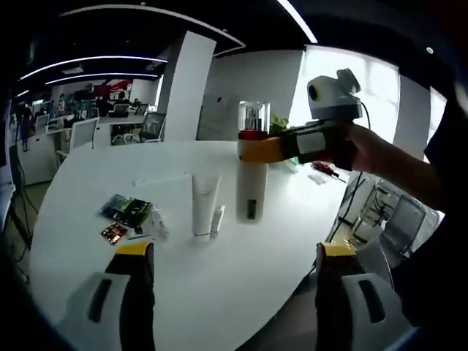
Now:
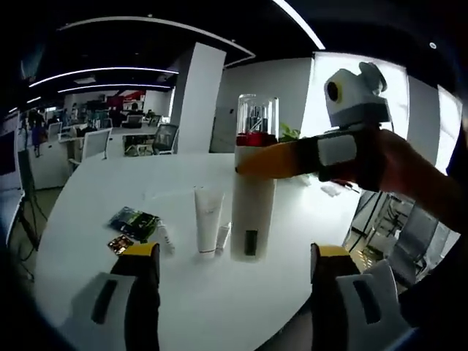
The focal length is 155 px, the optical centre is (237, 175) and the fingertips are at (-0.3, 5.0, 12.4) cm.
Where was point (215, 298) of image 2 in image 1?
[213, 281]
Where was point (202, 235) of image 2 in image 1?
[198, 217]
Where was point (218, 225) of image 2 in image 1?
[213, 208]
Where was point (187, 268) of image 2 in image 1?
[183, 251]
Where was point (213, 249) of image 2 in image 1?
[207, 232]
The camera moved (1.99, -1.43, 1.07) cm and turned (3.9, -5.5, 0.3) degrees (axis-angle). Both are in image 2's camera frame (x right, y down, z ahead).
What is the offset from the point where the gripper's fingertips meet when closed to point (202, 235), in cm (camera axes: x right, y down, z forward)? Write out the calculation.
Match in image 1: (198, 217)
Lens distortion: too large to triangulate
Estimated depth ≈ 30.1 cm
Right of the camera ≈ -7.3 cm
Down from the camera ≈ 12.4 cm
From the fingertips = (right, down, depth) - fingertips = (-7.3, 12.4, 30.1) - (-0.3, 5.0, 12.4) = (-7.0, 7.4, 17.7) cm
Between the fingers? no
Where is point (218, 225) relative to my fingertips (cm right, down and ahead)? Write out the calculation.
Match in image 1: (213, 208)
Lens distortion: small
With the camera's turn undone = (213, 208) rotated by (-3.9, 5.5, -0.3) degrees = (228, 219)
Shift in x = 228 - 218 = 10 px
Pixels from centre = 228 - 237 = -9 px
Depth = (focal length * move right - pixels from centre * move ahead) / shift = (155 * 1.99 - (-9) * 1.07) / 10 = (308.45 - (-9.63)) / 10 = 318.08 / 10 = 31.8 cm
Right of the camera ≈ -4.0 cm
Down from the camera ≈ 10.7 cm
From the fingertips = (right, down, depth) - fingertips = (-4.0, 10.7, 31.8) - (-0.3, 5.0, 12.4) = (-3.7, 5.7, 19.4) cm
Between the fingers? no
